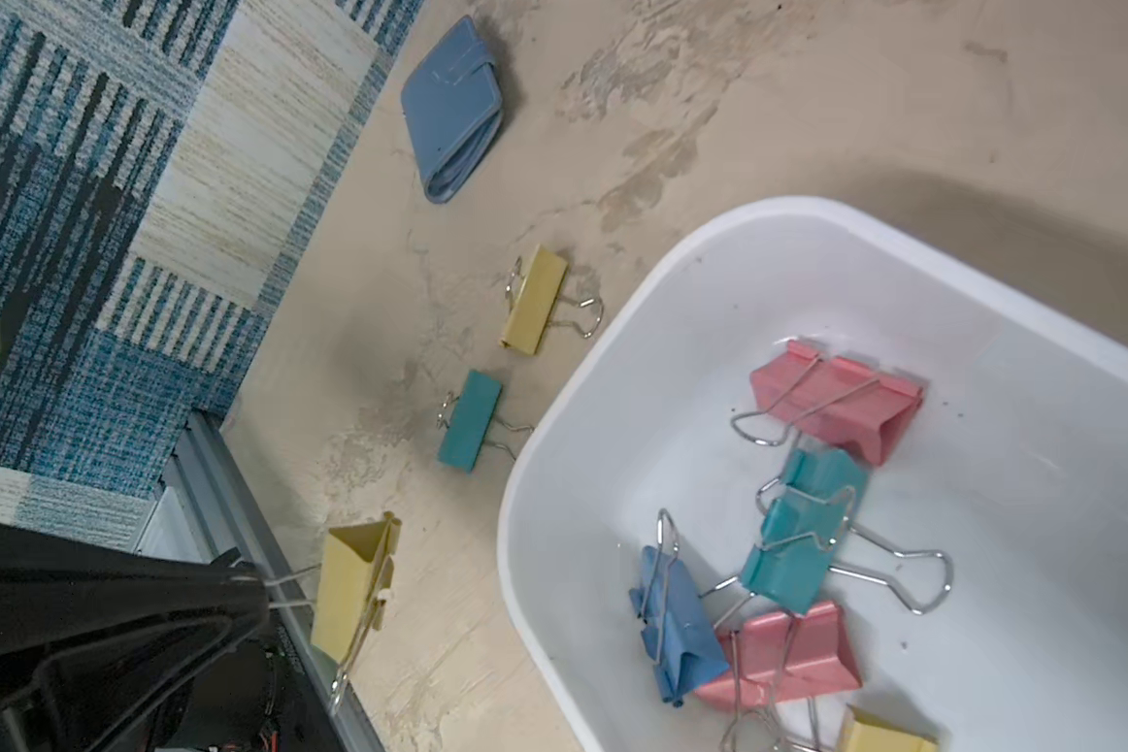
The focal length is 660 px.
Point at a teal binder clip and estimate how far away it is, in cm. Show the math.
Location: (463, 414)
Edges: (458, 468), (502, 388)
Size in pixels = √((502 − 458)² + (468 − 388)²) = 91 px
True size ≈ 4.8 cm
Distance = focal length × true size / size in pixels = 660 × 4.8 / 91 = 34.8 cm
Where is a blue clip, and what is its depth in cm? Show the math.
Location: (825, 483)
Edges: (764, 596), (832, 449)
Size in pixels = √((832 − 764)² + (596 − 449)²) = 162 px
True size ≈ 5.3 cm
Distance = focal length × true size / size in pixels = 660 × 5.3 / 162 = 21.6 cm
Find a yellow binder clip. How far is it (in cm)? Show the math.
Location: (534, 284)
Edges: (507, 298), (602, 305)
Size in pixels = √((602 − 507)² + (305 − 298)²) = 95 px
True size ≈ 5.1 cm
Distance = focal length × true size / size in pixels = 660 × 5.1 / 95 = 35.4 cm
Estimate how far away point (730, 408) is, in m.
0.27
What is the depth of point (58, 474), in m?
0.61
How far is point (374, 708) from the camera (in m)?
0.38
